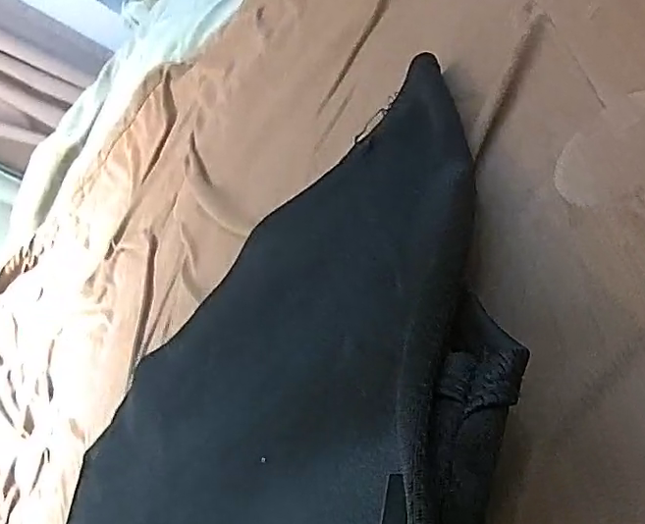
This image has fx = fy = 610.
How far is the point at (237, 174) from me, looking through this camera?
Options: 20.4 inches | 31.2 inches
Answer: 20.4 inches
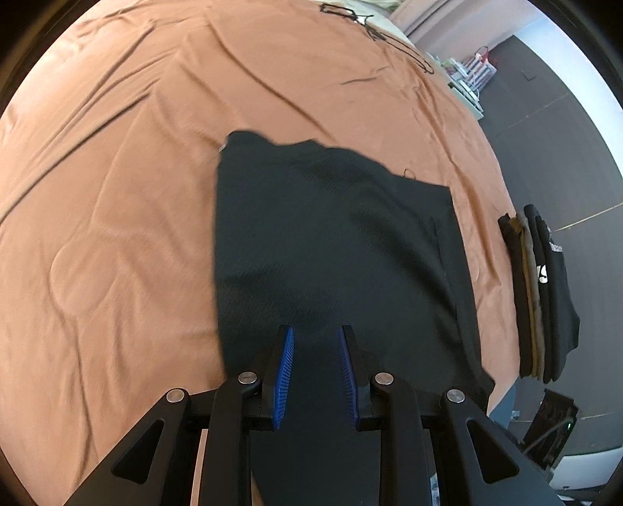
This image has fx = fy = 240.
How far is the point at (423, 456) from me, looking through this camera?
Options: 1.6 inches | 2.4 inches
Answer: 1.6 inches
